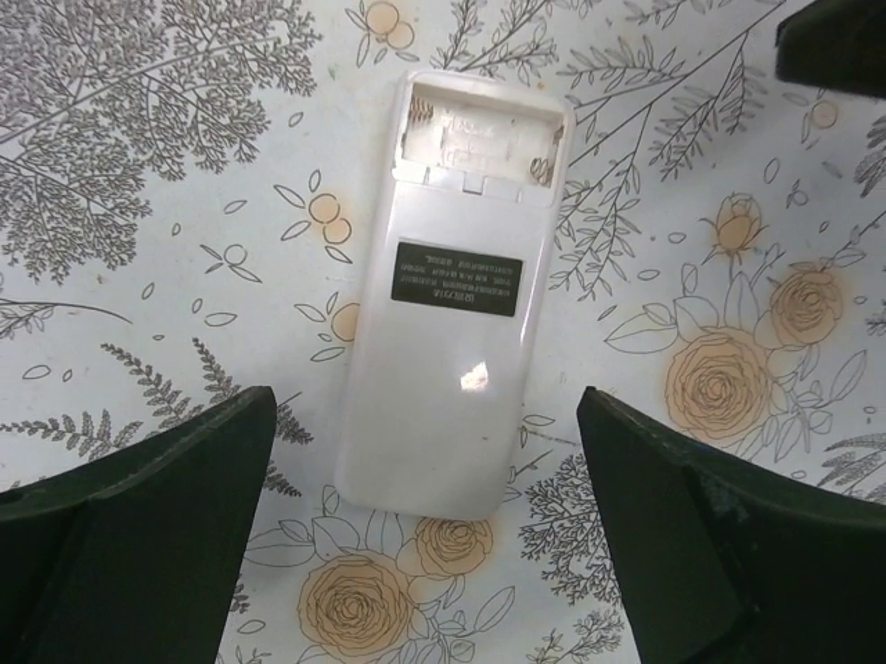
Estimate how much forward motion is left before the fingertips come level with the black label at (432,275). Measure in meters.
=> Approx. 0.033 m.
